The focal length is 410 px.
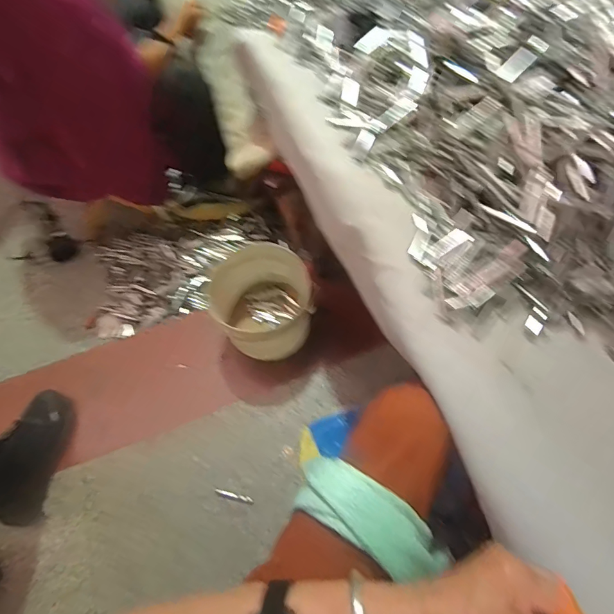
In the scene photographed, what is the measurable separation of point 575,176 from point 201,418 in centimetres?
80.5

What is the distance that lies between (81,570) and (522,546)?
82.1 centimetres

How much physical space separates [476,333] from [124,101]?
3.057ft

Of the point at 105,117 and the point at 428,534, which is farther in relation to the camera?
the point at 105,117

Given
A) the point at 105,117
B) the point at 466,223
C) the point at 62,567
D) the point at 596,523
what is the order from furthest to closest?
the point at 105,117
the point at 62,567
the point at 466,223
the point at 596,523

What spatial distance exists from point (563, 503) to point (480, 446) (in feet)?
0.276

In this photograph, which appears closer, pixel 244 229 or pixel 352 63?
pixel 352 63

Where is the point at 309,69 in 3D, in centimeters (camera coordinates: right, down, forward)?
(0.4, -40.3, 69.7)

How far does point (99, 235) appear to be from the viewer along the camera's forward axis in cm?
139.6

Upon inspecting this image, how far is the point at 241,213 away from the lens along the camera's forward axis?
1.283 metres

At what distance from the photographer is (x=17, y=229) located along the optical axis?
138.9 cm

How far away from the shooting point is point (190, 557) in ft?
2.660

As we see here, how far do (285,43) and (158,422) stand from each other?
81.4 centimetres

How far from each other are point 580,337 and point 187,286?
38.42 inches

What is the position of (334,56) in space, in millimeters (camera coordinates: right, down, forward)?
(47, -425, 700)

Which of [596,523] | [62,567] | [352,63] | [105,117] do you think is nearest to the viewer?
[596,523]

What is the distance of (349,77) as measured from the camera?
67.1 cm

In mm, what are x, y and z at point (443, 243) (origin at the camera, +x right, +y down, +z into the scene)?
(172, -81, 520)

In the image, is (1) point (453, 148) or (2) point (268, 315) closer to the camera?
(1) point (453, 148)

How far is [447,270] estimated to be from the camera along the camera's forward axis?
50.9 cm

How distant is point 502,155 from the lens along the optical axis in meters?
0.501

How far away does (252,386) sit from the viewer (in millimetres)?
985

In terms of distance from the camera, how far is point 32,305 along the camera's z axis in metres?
1.292
